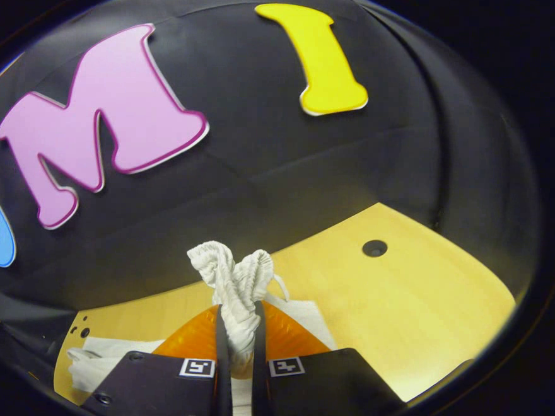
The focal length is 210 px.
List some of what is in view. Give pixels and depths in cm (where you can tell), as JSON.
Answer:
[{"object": "black cloth wall", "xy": [338, 169], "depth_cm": 44.0}, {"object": "table", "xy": [401, 313]}, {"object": "trousers", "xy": [105, 358]}]

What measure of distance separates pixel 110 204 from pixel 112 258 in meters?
0.169

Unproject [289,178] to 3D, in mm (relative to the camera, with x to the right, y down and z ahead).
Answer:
(26, -67, 404)

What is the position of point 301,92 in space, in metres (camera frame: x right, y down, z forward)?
(0.056, -0.239, 0.315)

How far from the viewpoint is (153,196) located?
1.032 ft

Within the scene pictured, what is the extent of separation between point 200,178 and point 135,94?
205 millimetres

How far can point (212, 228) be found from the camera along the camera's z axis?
0.402 meters

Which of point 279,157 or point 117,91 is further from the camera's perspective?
point 279,157

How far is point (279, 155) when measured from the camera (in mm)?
369

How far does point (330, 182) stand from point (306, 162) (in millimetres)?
90

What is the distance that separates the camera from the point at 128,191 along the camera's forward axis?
0.287 meters

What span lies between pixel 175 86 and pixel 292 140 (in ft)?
0.768

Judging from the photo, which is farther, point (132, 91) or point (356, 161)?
point (356, 161)

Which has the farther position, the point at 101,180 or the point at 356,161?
the point at 356,161

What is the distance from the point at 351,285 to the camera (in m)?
0.332

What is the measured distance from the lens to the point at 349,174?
461mm

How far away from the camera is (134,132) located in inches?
9.39

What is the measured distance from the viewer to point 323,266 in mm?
404
